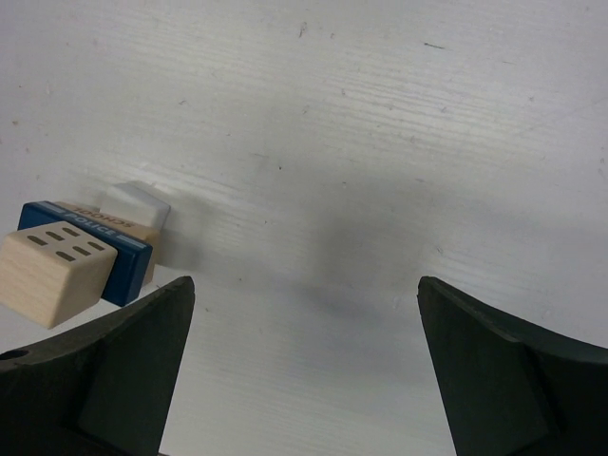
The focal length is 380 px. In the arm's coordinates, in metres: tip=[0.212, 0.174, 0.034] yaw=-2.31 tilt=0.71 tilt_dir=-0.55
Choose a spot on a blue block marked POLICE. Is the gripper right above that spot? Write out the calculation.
Blue block marked POLICE: pixel (128, 269)
Spot straight below the gripper: (323, 251)
Offset right in the picture ~ -0.083 m
Offset up in the picture ~ -0.001 m
Picture right, in the arm's axes = (cos(yaw), sin(yaw)) = (cos(-2.31), sin(-2.31)) = (-0.674, -0.739)
Picture up, in the arm's axes = (-sin(yaw), cos(yaw)) = (0.739, -0.674)
Move = offset right * picture right + offset up * picture up = -0.083 * (-0.674, -0.739) + (-0.001) * (0.739, -0.674) = (0.055, 0.062) m
New position = tip + move = (0.212, 0.174) + (0.055, 0.062) = (0.267, 0.236) m
Length of the move = sqrt(0.055**2 + 0.062**2) = 0.083 m
Lined up (within 0.02 m)? 0.083 >= 0.02, so no
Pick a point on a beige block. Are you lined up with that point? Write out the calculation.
Beige block: pixel (52, 272)
Spot straight below the gripper: (323, 251)
Offset right in the picture ~ -0.092 m
Offset up in the picture ~ 0.006 m, ignoring height (the point only appears below the landing spot because of the viewpoint)
Picture right, in the arm's axes = (cos(yaw), sin(yaw)) = (cos(-2.31), sin(-2.31)) = (-0.674, -0.739)
Picture up, in the arm's axes = (-sin(yaw), cos(yaw)) = (0.739, -0.674)
Move = offset right * picture right + offset up * picture up = -0.092 * (-0.674, -0.739) + 0.006 * (0.739, -0.674) = (0.066, 0.064) m
New position = tip + move = (0.212, 0.174) + (0.066, 0.064) = (0.278, 0.238) m
Length of the move = sqrt(0.066**2 + 0.064**2) = 0.092 m
Lined up (within 0.02 m)? 0.092 >= 0.02, so no
